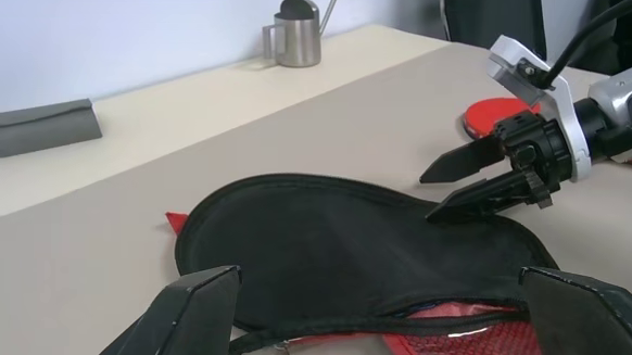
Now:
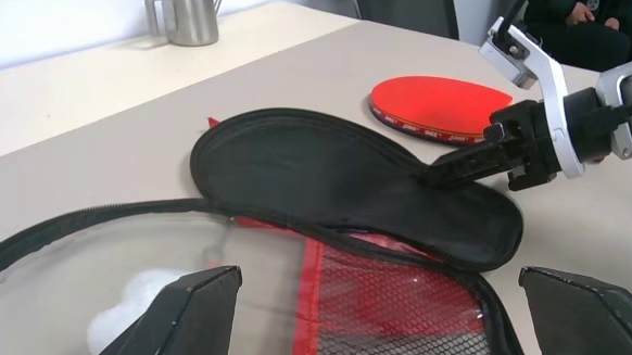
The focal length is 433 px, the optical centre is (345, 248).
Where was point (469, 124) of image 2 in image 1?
hidden
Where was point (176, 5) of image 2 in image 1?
[287, 32]
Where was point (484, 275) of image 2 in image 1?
hidden
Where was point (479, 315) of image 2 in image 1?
hidden
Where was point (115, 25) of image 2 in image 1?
[233, 49]
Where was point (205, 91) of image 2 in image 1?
[312, 109]
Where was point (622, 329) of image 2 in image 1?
on the gripper
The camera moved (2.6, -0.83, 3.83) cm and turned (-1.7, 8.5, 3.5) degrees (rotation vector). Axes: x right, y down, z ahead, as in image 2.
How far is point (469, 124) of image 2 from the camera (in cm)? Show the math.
Match in image 1: hidden, so can't triangulate
Estimated depth ≈ 43.6 cm
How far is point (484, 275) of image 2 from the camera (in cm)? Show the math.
Match in image 1: hidden, so can't triangulate
Estimated depth ≈ 27.9 cm
